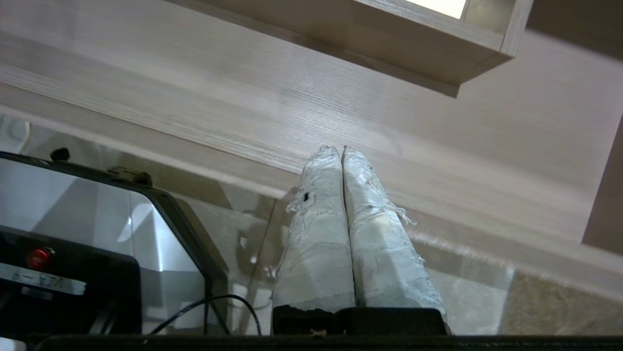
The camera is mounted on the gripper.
**Question:** Tell me the distance from the viewpoint to the surface at column 22, row 254. In cm, please.
**Answer:** 43.8 centimetres

**Question:** Which object has the greater depth, the surface at column 488, row 15 or the surface at column 563, row 45?
**Answer:** the surface at column 563, row 45

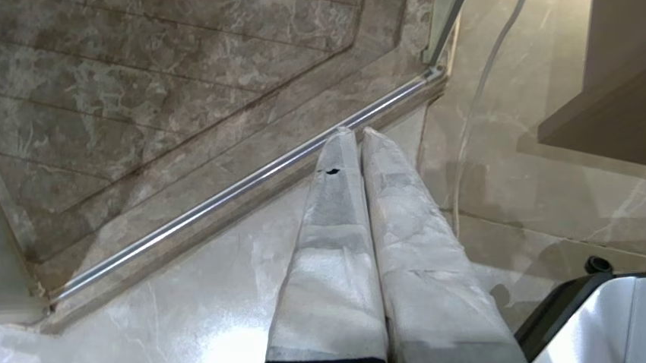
**Question:** Tell me the distance from the viewpoint to the surface at column 617, row 7. In cm, please.
**Answer:** 37.7 centimetres

**Question:** Which object has the greater depth, the surface at column 636, row 82 or the surface at column 362, row 67?
**Answer:** the surface at column 362, row 67

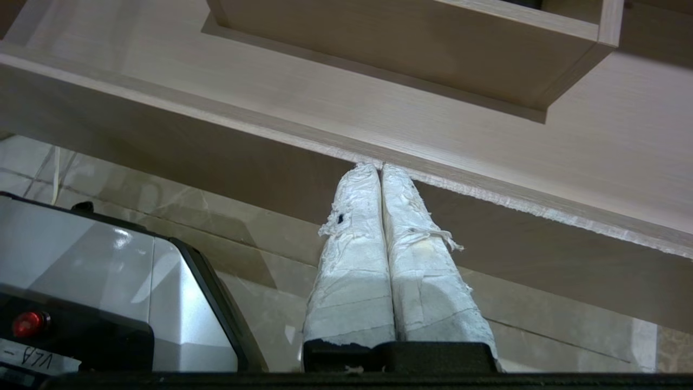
**Question:** Tell me the distance from the viewpoint to the surface at column 132, row 196. In cm, please.
**Answer:** 63.3 centimetres

**Question:** Which object has the greater depth, the surface at column 259, row 280 or the surface at column 564, row 132?
**Answer:** the surface at column 259, row 280

